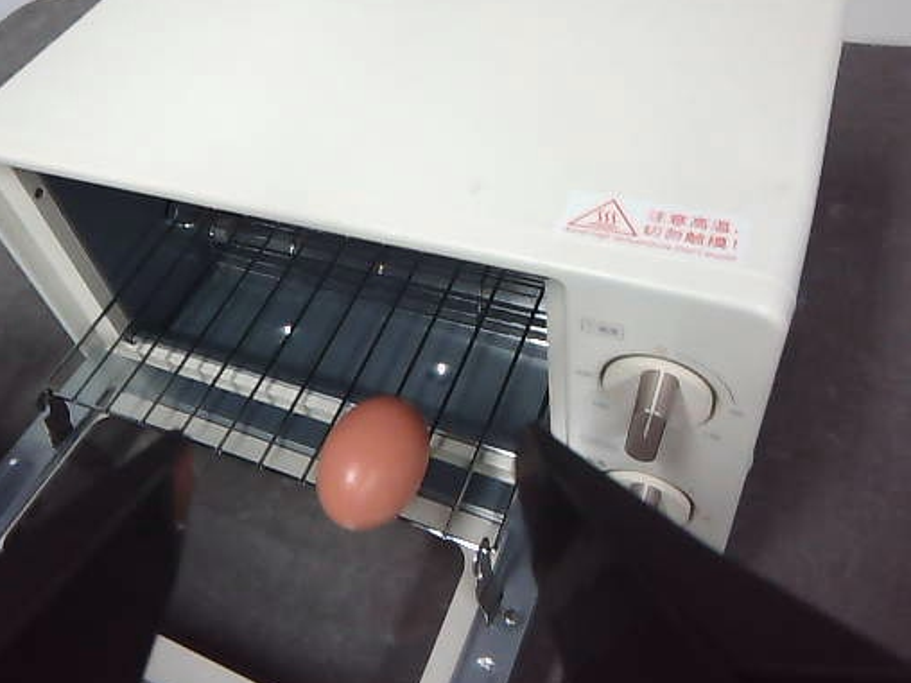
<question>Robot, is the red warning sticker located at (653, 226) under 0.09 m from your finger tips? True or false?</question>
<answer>false</answer>
